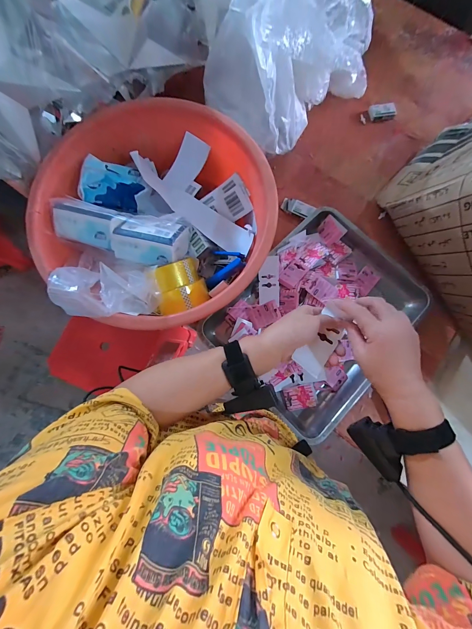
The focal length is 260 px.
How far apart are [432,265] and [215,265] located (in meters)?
0.477

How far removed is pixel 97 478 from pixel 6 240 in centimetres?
161.1

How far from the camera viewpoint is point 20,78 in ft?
1.454

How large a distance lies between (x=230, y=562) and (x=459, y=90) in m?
1.196

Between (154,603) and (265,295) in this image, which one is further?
(265,295)

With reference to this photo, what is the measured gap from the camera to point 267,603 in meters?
0.157

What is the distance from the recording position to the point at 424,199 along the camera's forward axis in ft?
1.739

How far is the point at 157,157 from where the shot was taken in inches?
23.80

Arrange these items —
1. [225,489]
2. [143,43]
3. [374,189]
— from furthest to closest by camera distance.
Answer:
[374,189]
[143,43]
[225,489]

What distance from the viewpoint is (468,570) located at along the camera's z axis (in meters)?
0.257

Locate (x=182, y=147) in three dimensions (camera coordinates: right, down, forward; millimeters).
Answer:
(-114, -356, 558)

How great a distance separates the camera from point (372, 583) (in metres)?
0.206

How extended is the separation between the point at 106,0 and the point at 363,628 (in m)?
0.867

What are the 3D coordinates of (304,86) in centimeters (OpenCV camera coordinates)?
(15.5, -51.4, 59.0)

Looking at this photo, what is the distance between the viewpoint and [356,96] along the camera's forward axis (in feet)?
2.343

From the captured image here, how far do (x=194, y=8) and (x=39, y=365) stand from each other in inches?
56.09

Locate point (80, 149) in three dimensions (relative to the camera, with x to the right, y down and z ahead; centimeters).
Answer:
(-30.6, -32.4, 51.6)

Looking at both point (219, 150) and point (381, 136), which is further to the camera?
point (381, 136)

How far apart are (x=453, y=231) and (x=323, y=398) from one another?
1.338ft

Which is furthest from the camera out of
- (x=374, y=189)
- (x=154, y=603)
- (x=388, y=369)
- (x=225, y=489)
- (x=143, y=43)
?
(x=374, y=189)

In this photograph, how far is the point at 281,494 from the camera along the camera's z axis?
0.240 meters

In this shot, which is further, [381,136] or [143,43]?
[381,136]

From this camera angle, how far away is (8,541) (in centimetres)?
14.1
